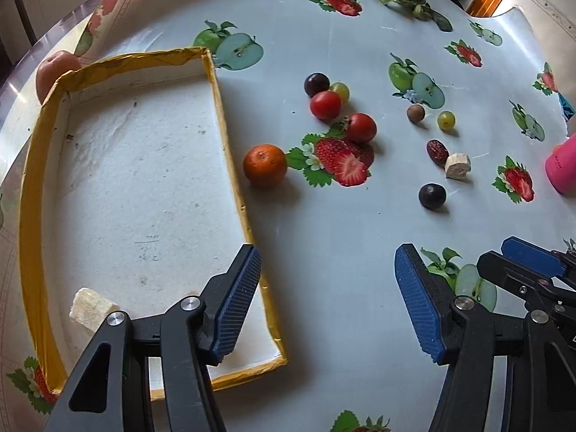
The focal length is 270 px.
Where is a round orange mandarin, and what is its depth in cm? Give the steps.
Location: (264, 165)
Opposite edges: (260, 144), (269, 188)
Apparent size = √((269 − 260)² + (188 − 144)²) = 45 px
Real size ≈ 3.5 cm
Depth = focal length × real size / apparent size = 270 × 3.5 / 45 = 21.0 cm
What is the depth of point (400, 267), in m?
0.108
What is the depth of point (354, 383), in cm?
16.1
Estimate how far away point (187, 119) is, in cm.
23.8
